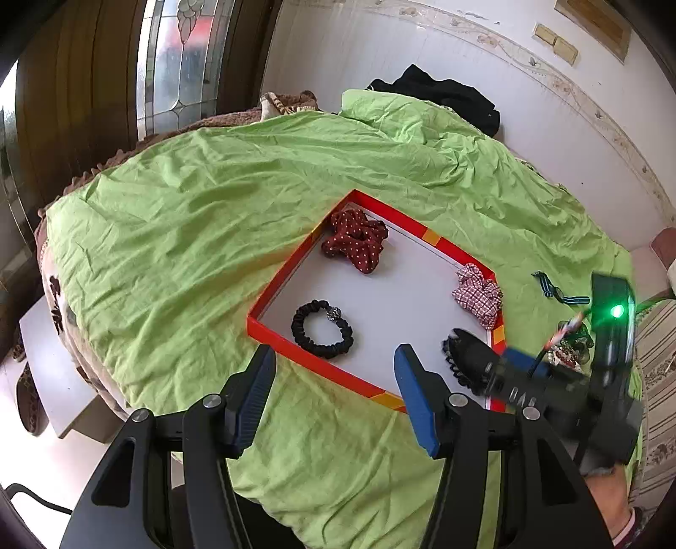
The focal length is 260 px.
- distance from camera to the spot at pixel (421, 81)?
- The depth is 58.5 centimetres.
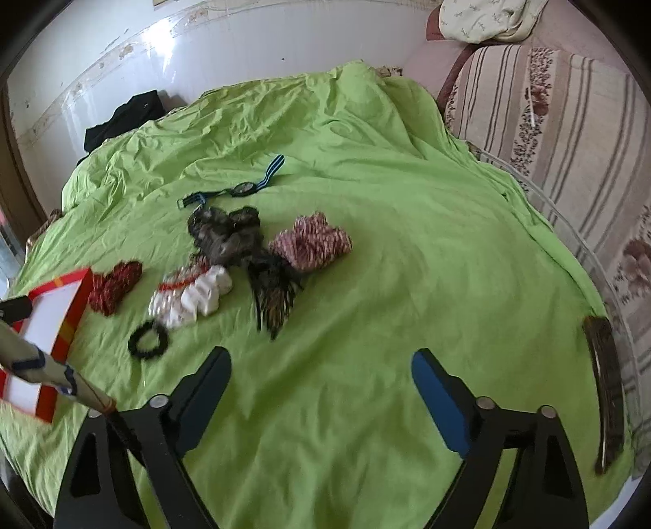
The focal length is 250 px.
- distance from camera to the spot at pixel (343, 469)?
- The depth is 12.2 centimetres.
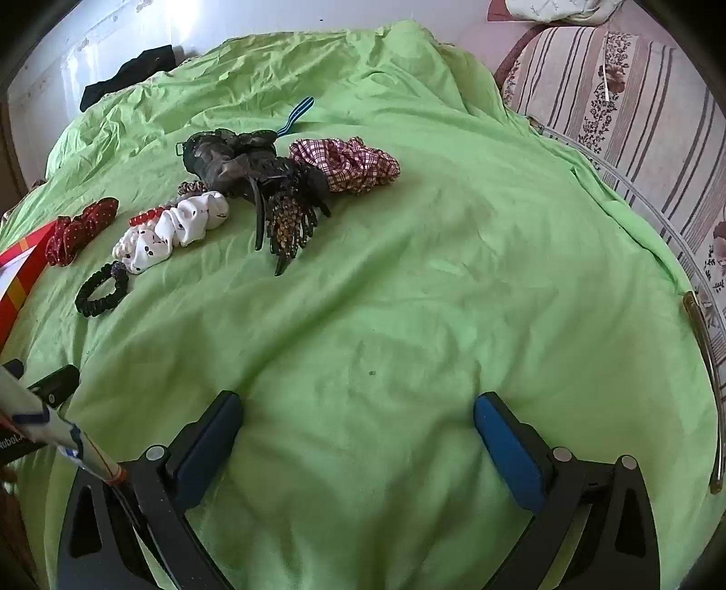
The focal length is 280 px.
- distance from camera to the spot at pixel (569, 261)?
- The depth is 15.1 centimetres.
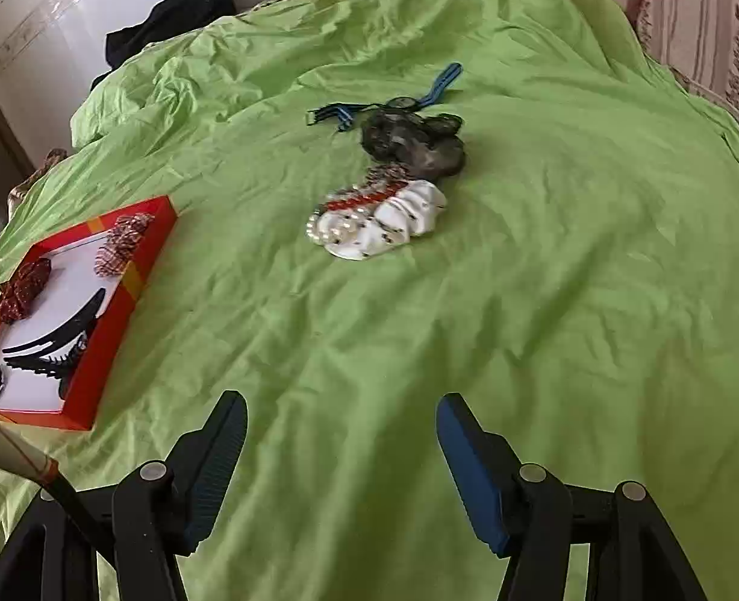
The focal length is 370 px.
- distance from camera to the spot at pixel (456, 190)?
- The depth is 30.0 centimetres.
